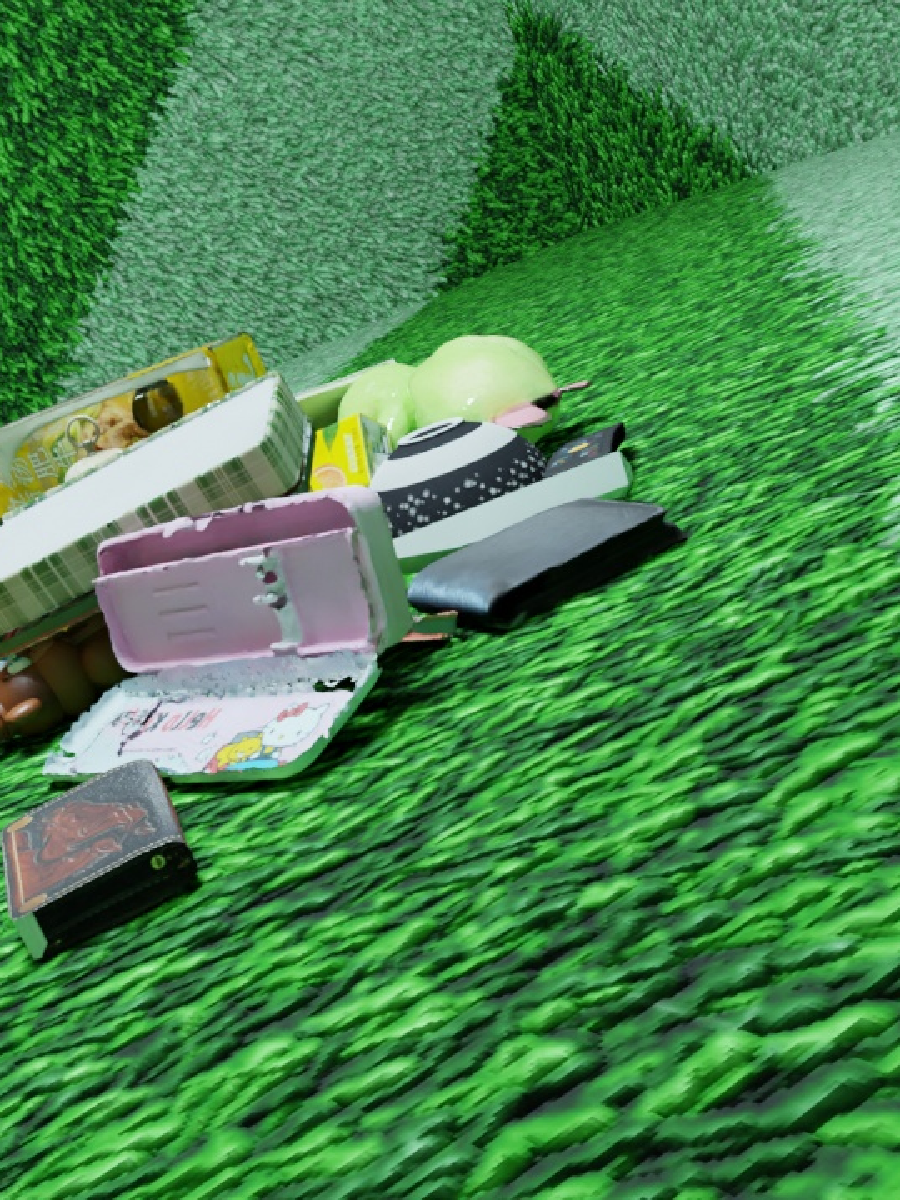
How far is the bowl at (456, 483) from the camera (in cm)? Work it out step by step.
Opposite edges: (383, 506), (534, 444)
True size parallel to the image plane ≈ 9.9 cm
Size in pixels = √((534 - 383)² + (506 - 444)²) = 163 px
Focal length ≈ 1530 px
Depth = focal length × true size / size in pixels = 1530 × 9.9 / 163 = 92.9 cm
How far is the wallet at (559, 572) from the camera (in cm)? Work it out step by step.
Opposite edges: (432, 612), (658, 505)
True size parallel to the image plane ≈ 12.3 cm
Size in pixels = √((658 - 432)² + (612 - 505)²) = 250 px
Depth = focal length × true size / size in pixels = 1530 × 12.3 / 250 = 75.3 cm
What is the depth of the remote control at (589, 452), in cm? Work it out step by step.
Opposite edges: (545, 464), (625, 433)
True size parallel to the image plane ≈ 5.2 cm
Size in pixels = √((625 - 545)² + (464 - 433)²) = 86 px
Depth = focal length × true size / size in pixels = 1530 × 5.2 / 86 = 92.5 cm
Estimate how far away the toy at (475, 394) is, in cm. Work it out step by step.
Opposite edges: (339, 416), (584, 383)
True size parallel to the image plane ≈ 18.3 cm
Size in pixels = √((584 - 339)² + (416 - 383)²) = 247 px
Depth = focal length × true size / size in pixels = 1530 × 18.3 / 247 = 113.4 cm
